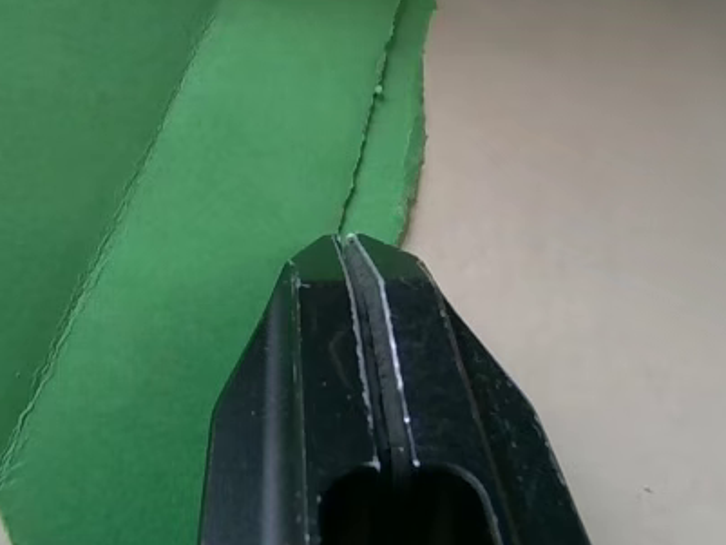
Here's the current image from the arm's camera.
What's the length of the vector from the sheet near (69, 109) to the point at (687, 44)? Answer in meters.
Around 0.128 m, point to point.

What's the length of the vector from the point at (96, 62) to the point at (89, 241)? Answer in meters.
Around 0.028 m, point to point.

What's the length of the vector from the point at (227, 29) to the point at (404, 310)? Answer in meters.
Around 0.068 m, point to point.

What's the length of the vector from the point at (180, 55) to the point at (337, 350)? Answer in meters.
Around 0.065 m, point to point.

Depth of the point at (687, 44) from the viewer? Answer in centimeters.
The point at (687, 44) sits about 15.4 cm away.

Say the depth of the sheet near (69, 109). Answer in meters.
Roughly 0.094 m.

